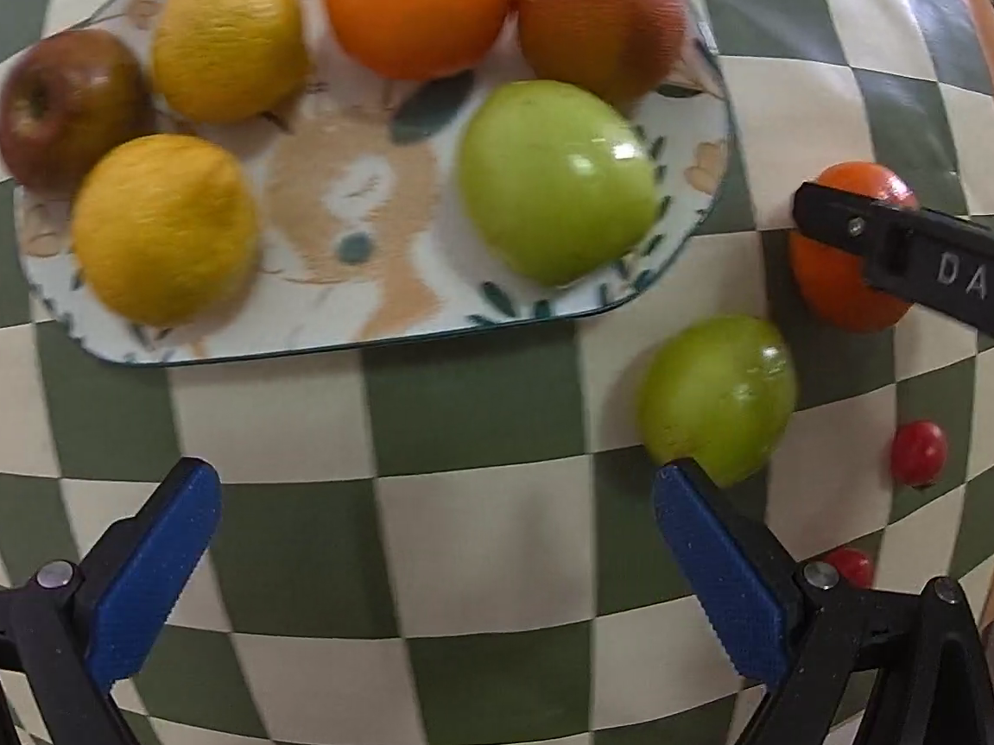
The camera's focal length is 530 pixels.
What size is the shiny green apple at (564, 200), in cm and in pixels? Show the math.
Actual size ≈ 5.5 cm
Edge pixels: (505, 84), (600, 268)
Apparent size = √((600 − 505)² + (268 − 84)²) = 207 px
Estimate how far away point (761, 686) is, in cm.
17.7
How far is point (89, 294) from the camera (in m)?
0.173
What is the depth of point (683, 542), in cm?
9.3
